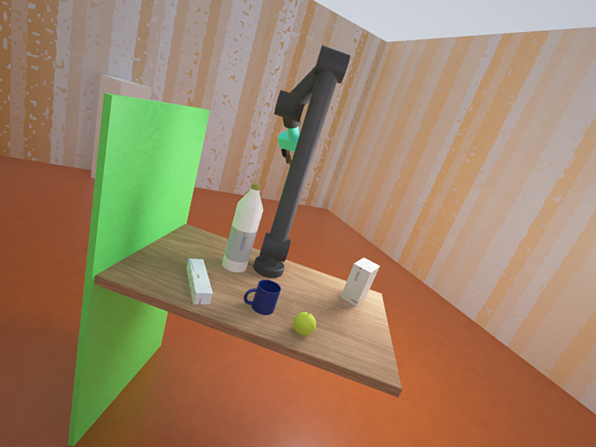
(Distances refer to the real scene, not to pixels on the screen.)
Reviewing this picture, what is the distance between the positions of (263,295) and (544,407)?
226.3 cm

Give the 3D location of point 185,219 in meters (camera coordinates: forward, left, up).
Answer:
(1.317, 0.472, 0.017)

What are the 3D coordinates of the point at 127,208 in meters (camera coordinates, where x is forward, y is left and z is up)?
(0.893, 0.485, 0.041)

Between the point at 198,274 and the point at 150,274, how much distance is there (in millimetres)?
139

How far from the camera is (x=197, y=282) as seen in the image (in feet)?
2.94

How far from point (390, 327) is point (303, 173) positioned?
5.724 ft

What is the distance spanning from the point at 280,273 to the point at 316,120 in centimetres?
54.6

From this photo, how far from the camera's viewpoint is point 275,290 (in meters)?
0.96

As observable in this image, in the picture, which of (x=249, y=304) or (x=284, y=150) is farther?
(x=284, y=150)

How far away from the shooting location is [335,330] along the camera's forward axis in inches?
37.57

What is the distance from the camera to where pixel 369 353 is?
0.90m

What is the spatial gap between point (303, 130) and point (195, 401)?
3.916 feet

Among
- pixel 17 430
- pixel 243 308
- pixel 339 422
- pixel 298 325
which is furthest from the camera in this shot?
pixel 339 422

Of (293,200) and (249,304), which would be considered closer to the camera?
(249,304)

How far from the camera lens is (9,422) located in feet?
3.47

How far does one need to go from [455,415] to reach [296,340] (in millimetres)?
1430

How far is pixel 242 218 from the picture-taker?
1.02 metres

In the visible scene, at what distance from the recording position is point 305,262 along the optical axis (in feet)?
9.64

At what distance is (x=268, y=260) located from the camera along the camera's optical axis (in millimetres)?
1123

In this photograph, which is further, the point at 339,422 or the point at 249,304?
the point at 339,422

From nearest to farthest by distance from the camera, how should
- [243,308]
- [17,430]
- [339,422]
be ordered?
[243,308]
[17,430]
[339,422]

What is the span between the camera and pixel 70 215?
7.941 feet

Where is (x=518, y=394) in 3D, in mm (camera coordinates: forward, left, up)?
(2068, -1455, -1130)
